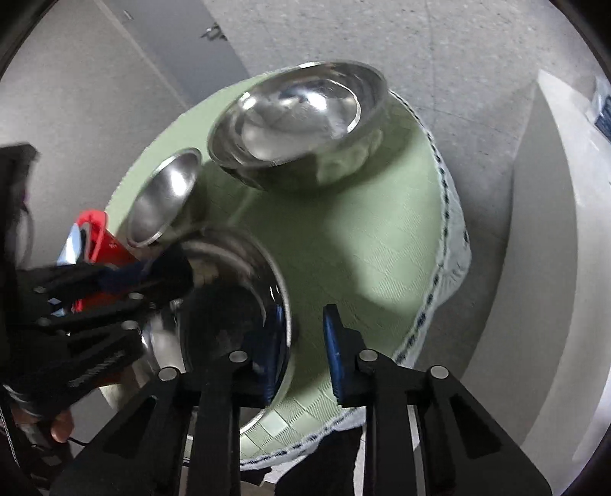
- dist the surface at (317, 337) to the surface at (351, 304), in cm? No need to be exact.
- That's roughly 3cm.
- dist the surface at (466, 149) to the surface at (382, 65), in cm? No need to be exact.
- That's roughly 42cm.
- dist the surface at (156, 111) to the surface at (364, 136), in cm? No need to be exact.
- That's roughly 190cm.
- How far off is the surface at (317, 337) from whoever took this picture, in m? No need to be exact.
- I'd estimate 0.13m.
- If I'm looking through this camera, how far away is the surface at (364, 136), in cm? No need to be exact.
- 14cm from the camera.
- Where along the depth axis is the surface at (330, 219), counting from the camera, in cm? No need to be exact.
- Depth: 16cm.
